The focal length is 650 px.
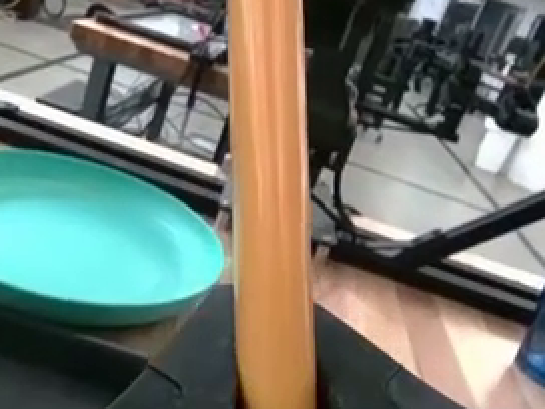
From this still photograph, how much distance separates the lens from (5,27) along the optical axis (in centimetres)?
500.9

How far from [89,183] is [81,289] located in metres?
0.165

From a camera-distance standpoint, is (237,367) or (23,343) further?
(23,343)

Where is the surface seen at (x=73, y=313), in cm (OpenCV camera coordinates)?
(-12.4, 6.8, 39.2)

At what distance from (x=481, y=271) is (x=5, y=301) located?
544 millimetres

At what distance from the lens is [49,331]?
0.375 m

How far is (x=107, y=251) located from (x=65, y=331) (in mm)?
153

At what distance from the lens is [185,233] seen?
1.849 ft

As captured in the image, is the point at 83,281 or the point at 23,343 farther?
the point at 83,281

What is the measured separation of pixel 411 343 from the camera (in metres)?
0.575

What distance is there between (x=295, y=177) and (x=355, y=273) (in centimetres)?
60.3

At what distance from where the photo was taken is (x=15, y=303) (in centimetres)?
38.3

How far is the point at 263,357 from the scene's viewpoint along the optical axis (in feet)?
0.252

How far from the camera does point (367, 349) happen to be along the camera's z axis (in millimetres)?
82

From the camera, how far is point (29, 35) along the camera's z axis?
5.043 m

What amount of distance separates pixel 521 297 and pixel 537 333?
15.5 centimetres

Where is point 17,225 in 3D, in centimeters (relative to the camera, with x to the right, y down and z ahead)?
(-21.0, 1.7, 51.2)

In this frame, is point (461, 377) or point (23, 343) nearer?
point (23, 343)

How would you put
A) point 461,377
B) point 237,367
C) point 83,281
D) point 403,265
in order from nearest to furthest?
point 237,367 < point 83,281 < point 461,377 < point 403,265

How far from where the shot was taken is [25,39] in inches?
193.65

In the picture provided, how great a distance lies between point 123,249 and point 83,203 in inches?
3.01

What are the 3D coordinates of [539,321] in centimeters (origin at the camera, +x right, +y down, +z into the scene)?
(23.2, 10.3, 59.8)

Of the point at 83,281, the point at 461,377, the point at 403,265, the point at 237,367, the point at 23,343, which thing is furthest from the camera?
the point at 403,265
